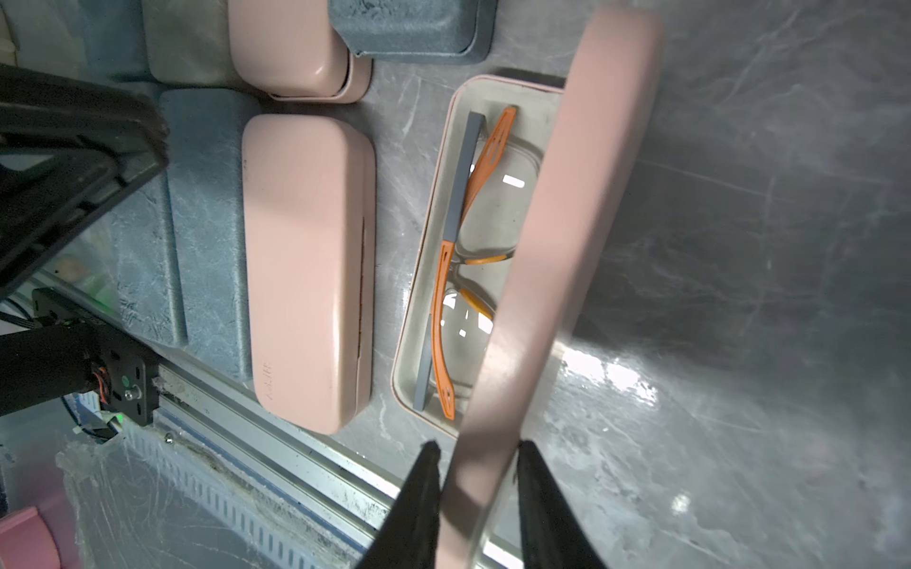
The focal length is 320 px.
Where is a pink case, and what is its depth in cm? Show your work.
Position in the image: (308, 157)
Edges: (308, 116), (308, 429)
Size in pixels = 429 - 116 = 313 px
Physical size: about 16.2 cm
Distance from the camera = focal length * physical size / size in pixels = 320 * 16.2 / 313 = 16.6 cm
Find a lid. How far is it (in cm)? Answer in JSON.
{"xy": [289, 52], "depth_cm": 15.2}
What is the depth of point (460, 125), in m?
0.155
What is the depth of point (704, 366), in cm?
13.5
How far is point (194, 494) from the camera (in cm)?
30.9
